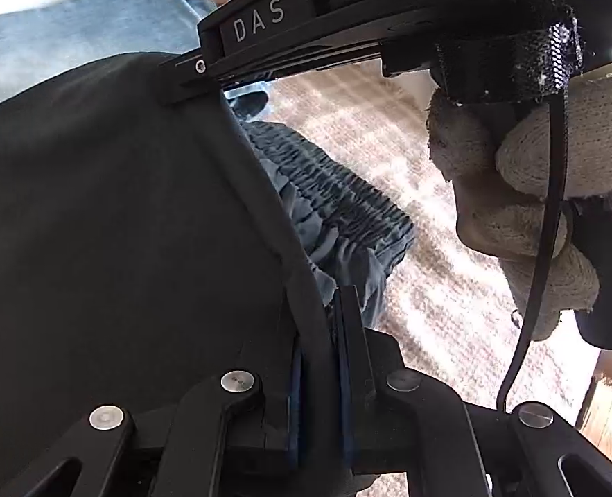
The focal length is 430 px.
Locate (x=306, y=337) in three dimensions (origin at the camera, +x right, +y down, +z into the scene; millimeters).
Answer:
(0, 21, 101)

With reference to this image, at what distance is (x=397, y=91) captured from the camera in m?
0.506

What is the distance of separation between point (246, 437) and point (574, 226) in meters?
0.100

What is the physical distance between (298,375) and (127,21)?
16.08 inches

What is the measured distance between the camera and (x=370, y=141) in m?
0.414

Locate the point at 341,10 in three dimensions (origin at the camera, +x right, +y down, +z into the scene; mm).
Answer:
(6, -44, 70)

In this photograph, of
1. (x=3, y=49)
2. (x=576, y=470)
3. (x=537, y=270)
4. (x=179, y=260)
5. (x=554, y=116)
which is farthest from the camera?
(x=3, y=49)

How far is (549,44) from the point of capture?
60mm

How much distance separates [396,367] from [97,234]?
4.66 inches

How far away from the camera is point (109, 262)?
0.144 meters

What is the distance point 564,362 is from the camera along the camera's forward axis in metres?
0.307

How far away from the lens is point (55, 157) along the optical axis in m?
0.157

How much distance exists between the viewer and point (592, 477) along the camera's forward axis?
5.1 centimetres

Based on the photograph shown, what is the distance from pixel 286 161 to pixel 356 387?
24.0cm

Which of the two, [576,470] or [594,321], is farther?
[594,321]

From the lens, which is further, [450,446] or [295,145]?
[295,145]

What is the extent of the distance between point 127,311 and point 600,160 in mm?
147

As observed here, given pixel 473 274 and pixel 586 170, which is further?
pixel 473 274

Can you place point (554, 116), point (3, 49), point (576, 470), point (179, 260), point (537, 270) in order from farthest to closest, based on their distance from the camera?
1. point (3, 49)
2. point (179, 260)
3. point (537, 270)
4. point (554, 116)
5. point (576, 470)

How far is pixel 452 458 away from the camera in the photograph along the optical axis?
2.32 inches

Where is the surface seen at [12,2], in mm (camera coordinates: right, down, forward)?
(-322, -247, 318)

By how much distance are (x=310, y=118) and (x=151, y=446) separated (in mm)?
379

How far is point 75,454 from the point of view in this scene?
60 millimetres
